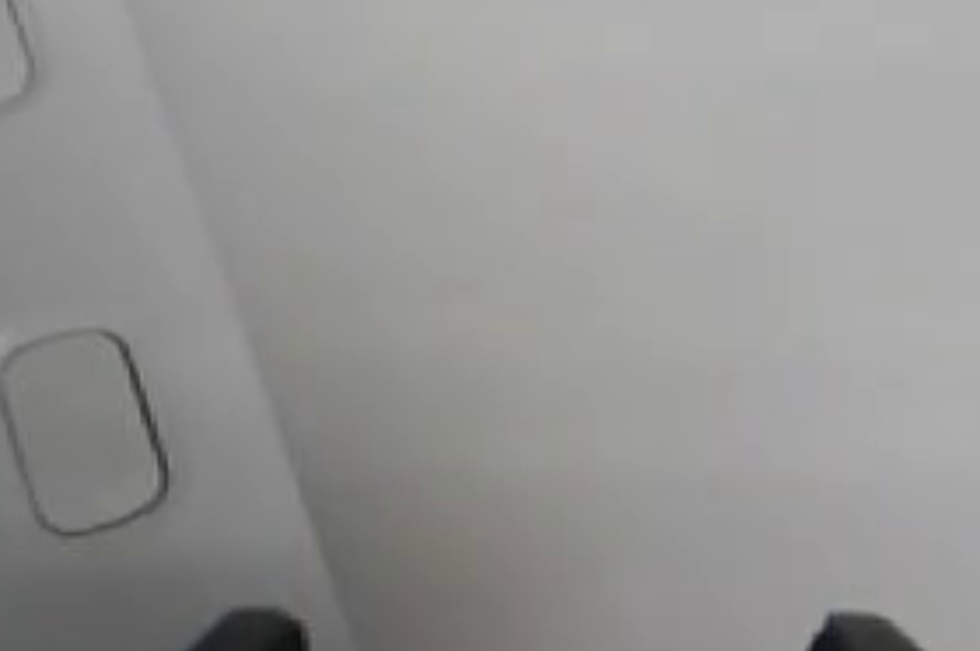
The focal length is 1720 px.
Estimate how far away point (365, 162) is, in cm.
19.3
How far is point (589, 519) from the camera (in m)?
0.18
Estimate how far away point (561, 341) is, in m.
0.19
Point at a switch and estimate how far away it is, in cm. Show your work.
Location: (85, 435)
Opposite edges: (50, 336), (112, 522)
Apparent size = √((112 - 50)² + (522 - 336)²) = 196 px
True size ≈ 1.7 cm
Depth = focal length × true size / apparent size = 1720 × 1.7 / 196 = 14.9 cm
